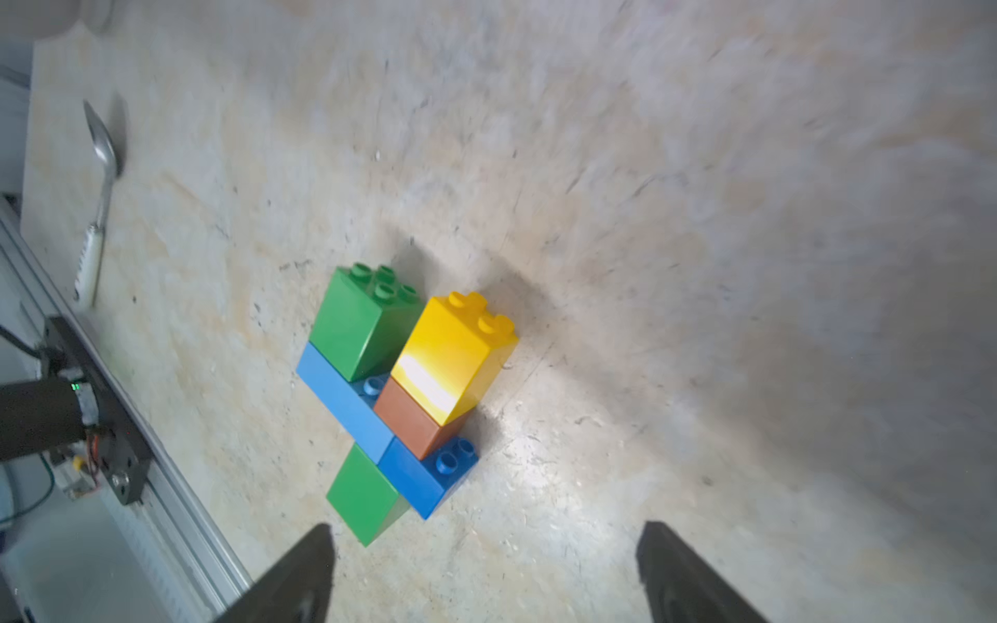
**What is the projected distance from the fingertips to the orange-brown brick at 415,426 along the approach direction? Report lengths in centimeters.**
3.5

**Determine the lateral and vertical displacement of the end effector required to align it with the yellow brick at 453,356 in the gripper's own frame. Report lengths in centimeters.**
left 1.4 and up 2.9

**Give the sideways, vertical and forward/back distances from the fingertips to the spoon at 102,157. Report lengths in centimeters.**
left 31.8, up 7.9 and forward 24.6

**am I lined up on the orange-brown brick at 415,426 to within 5 cm
(Y/N)**
Y

**How far must the end effector move forward until its tips are level with the yellow brick at 453,356? Report lengths in centimeters.**
3.8

**how far should the hand go to the side and up or down to be in front of the green brick at 361,318
Report lengths in centimeters.**
left 5.1 and up 3.3

**3 cm forward along the gripper axis — would that still leave it short of the green brick at 361,318? (Y/N)**
Y

